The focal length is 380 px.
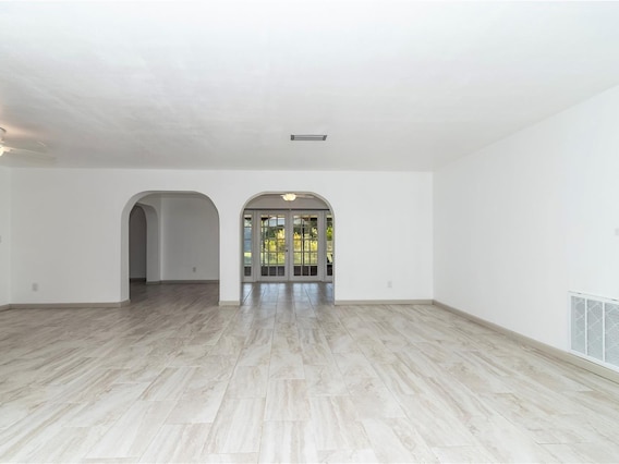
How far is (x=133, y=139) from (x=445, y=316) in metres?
5.17

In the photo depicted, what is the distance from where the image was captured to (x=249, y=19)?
2.11m

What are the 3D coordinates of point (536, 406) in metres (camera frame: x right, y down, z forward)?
(1.61, 1.24, 2.69)

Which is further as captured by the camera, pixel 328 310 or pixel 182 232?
pixel 182 232

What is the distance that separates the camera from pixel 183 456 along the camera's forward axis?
6.82 ft

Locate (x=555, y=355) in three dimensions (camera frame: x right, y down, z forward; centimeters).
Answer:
(249, 125, 384)

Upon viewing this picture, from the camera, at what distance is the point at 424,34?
228 centimetres

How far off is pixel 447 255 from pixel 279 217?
18.4ft

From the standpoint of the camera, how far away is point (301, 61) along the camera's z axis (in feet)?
8.59

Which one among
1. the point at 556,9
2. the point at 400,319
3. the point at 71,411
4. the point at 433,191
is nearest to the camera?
the point at 556,9

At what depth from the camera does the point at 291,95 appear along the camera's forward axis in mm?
3233

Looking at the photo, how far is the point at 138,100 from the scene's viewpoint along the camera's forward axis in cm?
335

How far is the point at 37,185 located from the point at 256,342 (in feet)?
16.9

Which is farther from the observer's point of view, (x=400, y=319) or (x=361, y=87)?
(x=400, y=319)

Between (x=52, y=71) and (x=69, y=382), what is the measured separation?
8.22 ft

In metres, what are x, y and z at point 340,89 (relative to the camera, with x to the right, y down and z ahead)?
(0.26, -1.18, 3.13)

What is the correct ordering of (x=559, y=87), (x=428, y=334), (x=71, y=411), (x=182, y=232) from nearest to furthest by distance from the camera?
(x=71, y=411), (x=559, y=87), (x=428, y=334), (x=182, y=232)

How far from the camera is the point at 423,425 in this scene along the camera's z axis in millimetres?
2435

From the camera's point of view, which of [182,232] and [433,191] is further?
[182,232]

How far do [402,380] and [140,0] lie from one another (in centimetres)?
324

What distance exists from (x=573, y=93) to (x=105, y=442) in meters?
4.42

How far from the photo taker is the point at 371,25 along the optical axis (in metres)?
2.18

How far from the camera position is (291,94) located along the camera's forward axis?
10.5 ft
